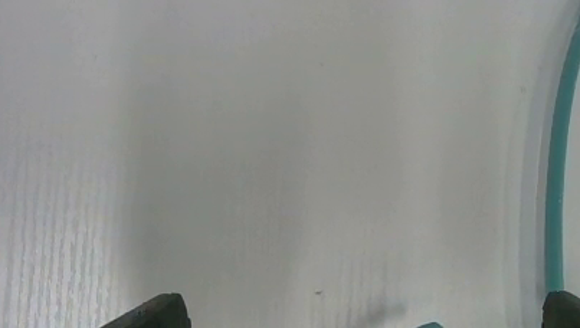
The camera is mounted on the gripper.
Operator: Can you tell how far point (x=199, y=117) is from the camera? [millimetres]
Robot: Around 244 millimetres.
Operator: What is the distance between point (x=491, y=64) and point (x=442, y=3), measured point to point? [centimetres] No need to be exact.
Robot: Straight line: 3 centimetres.
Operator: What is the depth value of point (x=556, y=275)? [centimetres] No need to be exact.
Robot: I'd say 26 centimetres.
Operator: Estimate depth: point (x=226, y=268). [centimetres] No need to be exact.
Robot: I'd estimate 24 centimetres.
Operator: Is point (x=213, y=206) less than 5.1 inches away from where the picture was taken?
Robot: Nope.
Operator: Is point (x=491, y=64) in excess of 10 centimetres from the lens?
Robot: Yep.
